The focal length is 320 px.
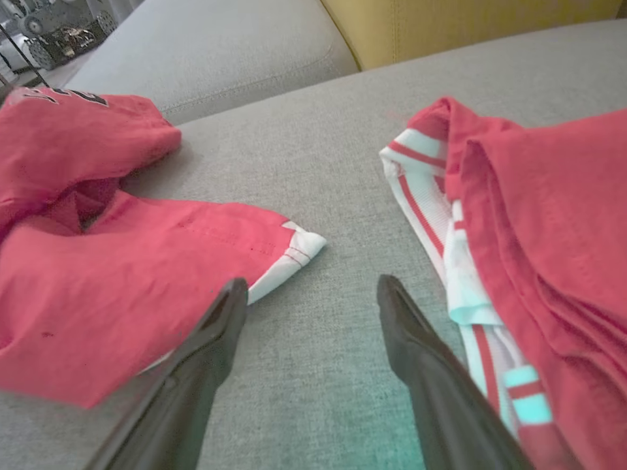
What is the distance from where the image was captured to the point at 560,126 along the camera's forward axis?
0.374ft

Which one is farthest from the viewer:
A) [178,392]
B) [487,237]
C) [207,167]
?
[207,167]

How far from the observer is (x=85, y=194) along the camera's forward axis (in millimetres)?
195

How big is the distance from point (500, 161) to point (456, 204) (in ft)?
0.079

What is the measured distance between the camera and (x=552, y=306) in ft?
0.318

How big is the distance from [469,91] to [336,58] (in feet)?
0.984

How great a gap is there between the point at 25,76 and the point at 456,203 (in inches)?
145.24

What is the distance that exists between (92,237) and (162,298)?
0.189 ft

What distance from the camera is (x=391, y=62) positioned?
0.431 meters

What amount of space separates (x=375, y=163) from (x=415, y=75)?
12.7 cm

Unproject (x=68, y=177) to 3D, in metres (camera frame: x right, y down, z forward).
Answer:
(-0.138, -0.033, 0.179)

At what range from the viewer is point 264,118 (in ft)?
0.898

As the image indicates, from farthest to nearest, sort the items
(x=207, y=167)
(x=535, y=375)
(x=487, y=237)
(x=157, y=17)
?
1. (x=157, y=17)
2. (x=207, y=167)
3. (x=487, y=237)
4. (x=535, y=375)

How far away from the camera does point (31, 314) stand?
0.360ft

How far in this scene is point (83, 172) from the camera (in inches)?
7.28

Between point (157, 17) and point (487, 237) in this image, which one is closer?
point (487, 237)

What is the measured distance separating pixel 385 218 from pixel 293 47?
1.339 feet

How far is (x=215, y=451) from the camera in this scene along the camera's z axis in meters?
0.108

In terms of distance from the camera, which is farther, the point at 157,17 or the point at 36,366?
the point at 157,17

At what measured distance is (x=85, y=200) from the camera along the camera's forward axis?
191 mm

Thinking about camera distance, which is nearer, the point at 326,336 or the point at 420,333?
the point at 420,333

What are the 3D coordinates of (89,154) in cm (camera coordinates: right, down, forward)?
(-13.1, -4.7, 18.8)

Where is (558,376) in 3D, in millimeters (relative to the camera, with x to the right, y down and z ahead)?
(70, 40, 88)
